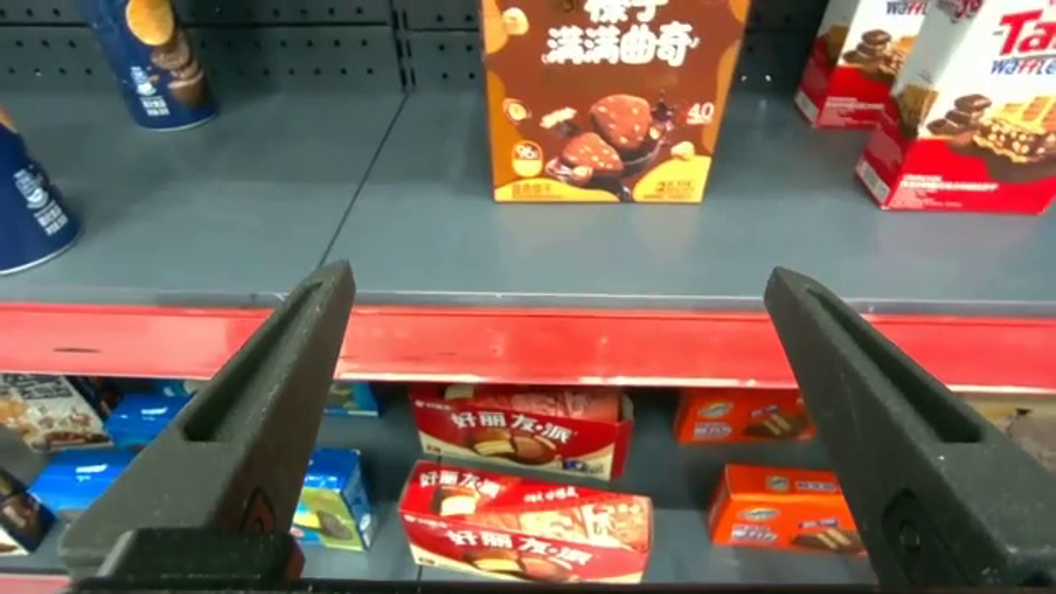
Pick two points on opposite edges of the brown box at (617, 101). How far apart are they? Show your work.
Physical size ≈ 13.6 cm
Edge pixels: (489, 101), (725, 101)
Apparent size = 725 − 489 = 236 px
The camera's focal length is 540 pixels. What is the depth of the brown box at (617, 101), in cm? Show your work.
Distance from the camera = focal length × physical size ÷ apparent size = 540 × 13.6 ÷ 236 = 31.1 cm
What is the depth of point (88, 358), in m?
0.31
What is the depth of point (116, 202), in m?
0.37
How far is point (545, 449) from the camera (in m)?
0.65
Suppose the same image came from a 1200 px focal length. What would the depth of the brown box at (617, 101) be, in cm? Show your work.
Distance from the camera = focal length × physical size ÷ apparent size = 1200 × 13.6 ÷ 236 = 69.2 cm
